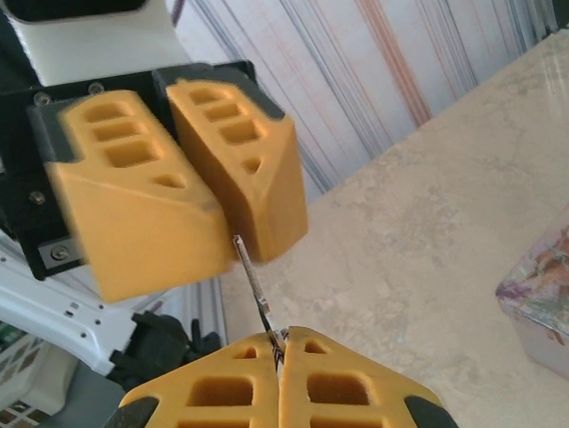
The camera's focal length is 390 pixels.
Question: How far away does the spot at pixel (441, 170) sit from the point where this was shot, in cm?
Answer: 57.3 centimetres, roughly.

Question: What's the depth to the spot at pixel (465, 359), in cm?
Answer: It's about 36.8 centimetres away.

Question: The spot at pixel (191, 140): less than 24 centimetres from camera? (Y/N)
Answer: Y

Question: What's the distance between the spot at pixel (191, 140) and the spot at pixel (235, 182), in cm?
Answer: About 2.7 centimetres.

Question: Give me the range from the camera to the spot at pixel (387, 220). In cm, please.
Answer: Looks like 56.3 centimetres.

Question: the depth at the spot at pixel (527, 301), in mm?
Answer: I'd estimate 286 millimetres.

